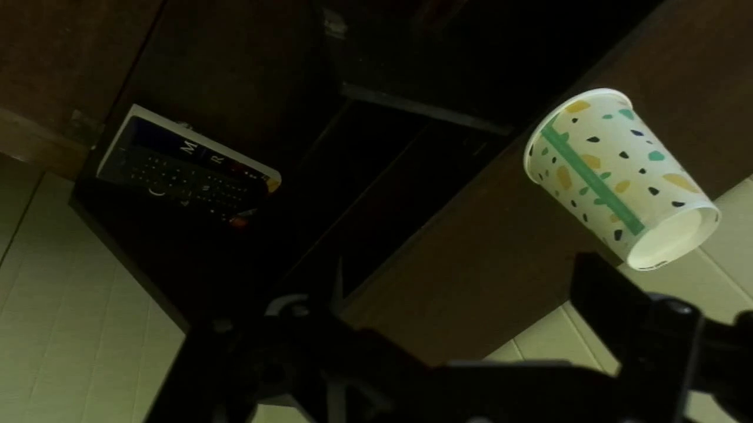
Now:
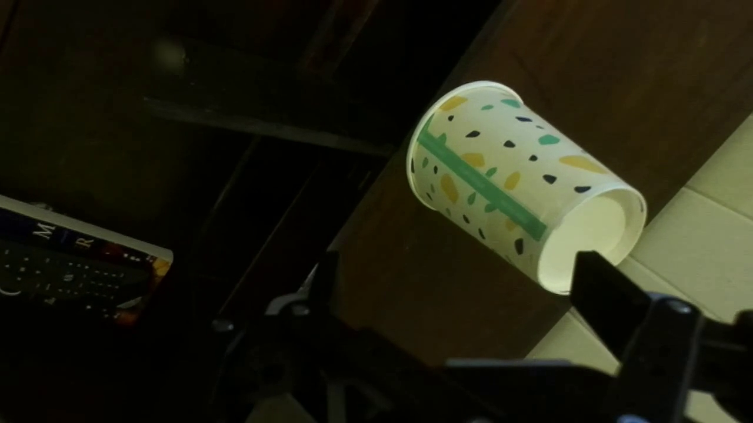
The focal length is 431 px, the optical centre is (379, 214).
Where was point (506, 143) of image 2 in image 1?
[621, 153]
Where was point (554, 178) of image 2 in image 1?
[657, 191]
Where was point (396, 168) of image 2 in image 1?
[515, 149]
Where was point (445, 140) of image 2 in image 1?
[567, 138]
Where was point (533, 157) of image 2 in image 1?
[642, 170]
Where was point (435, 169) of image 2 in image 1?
[554, 159]
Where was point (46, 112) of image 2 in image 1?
[198, 47]
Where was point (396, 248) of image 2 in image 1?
[499, 208]
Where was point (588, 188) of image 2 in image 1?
[682, 204]
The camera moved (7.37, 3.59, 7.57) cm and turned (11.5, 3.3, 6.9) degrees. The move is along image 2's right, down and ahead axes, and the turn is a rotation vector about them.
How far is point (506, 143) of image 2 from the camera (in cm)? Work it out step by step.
In image 1: (621, 153)
Lens distortion: small
With the camera's turn undone = (621, 153) rotated by (-11.5, -3.3, -6.9) degrees = (583, 214)
Disparity in x = 583 − 506 = 77 px
Pixels from centre = 583 − 379 = 204 px
Depth = (focal length × move right − pixels from centre × move ahead) / disparity = (431 × 7.37 − 204 × 7.57) / 77 = (3176.47 − 1544.28) / 77 = 1632.19 / 77 = 21.2 cm
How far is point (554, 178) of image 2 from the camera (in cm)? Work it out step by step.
In image 1: (657, 191)
Lens distortion: small
With the camera's turn undone = (657, 191) rotated by (-11.5, -3.3, -6.9) degrees = (624, 246)
Disparity in x = 624 − 554 = 70 px
Pixels from centre = 624 − 379 = 245 px
Depth = (focal length × move right − pixels from centre × move ahead) / disparity = (431 × 7.37 − 245 × 7.57) / 70 = (3176.47 − 1854.65) / 70 = 1321.82 / 70 = 18.9 cm
